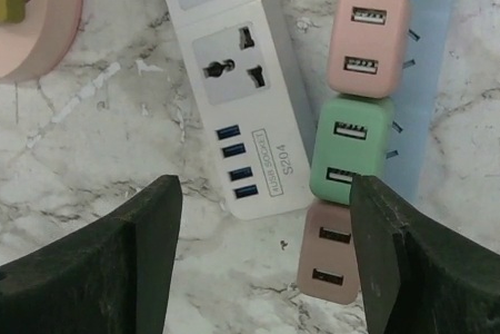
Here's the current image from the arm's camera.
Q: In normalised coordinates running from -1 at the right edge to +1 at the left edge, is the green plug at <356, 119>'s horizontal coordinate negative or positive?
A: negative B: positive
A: A
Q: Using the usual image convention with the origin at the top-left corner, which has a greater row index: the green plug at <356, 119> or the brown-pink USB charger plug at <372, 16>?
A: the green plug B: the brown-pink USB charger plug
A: A
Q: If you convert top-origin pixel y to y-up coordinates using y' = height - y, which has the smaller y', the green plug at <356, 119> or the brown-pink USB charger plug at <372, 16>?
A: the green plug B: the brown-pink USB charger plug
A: A
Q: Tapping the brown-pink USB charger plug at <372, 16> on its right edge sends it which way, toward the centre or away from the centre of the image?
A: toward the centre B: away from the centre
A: A
